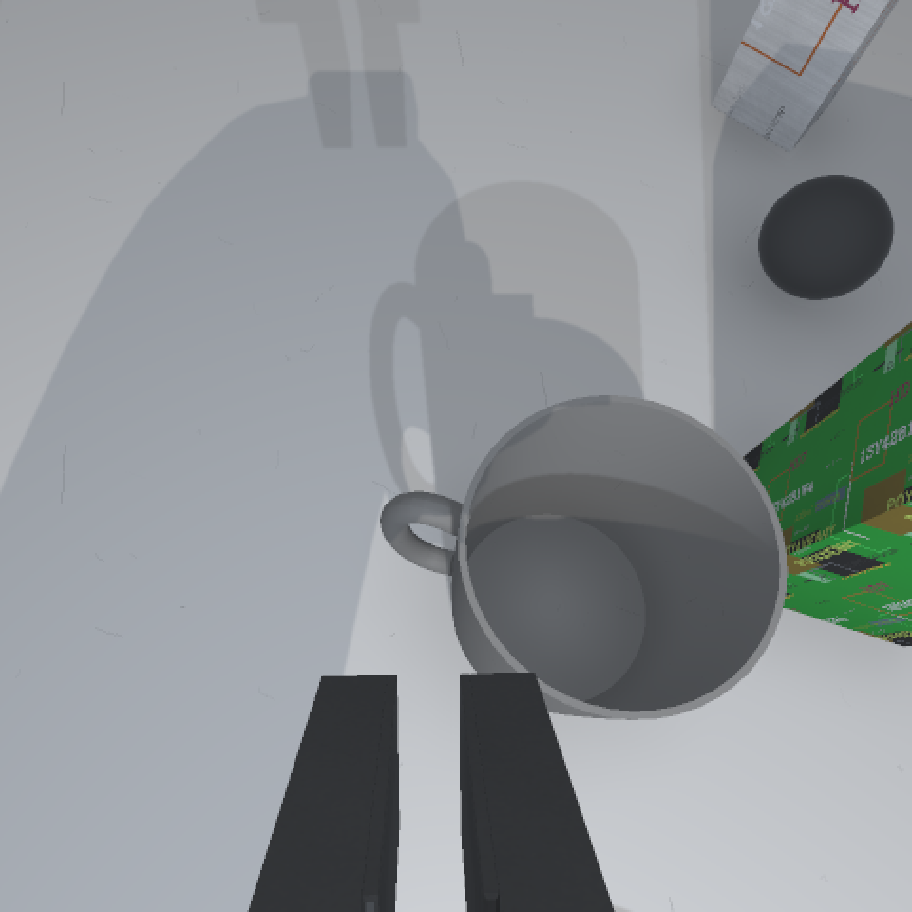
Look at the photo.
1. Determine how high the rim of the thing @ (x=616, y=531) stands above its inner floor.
0.118 metres.
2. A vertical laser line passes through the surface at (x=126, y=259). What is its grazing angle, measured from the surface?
90°.
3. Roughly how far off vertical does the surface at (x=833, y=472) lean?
0°.
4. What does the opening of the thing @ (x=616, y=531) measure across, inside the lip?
0.086 metres.
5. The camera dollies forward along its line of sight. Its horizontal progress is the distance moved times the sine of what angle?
20°.
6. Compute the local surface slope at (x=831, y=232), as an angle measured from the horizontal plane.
38°.
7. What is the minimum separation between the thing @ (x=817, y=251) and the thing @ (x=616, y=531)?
0.144 metres.
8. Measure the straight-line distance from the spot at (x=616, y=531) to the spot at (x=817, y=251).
0.155 metres.
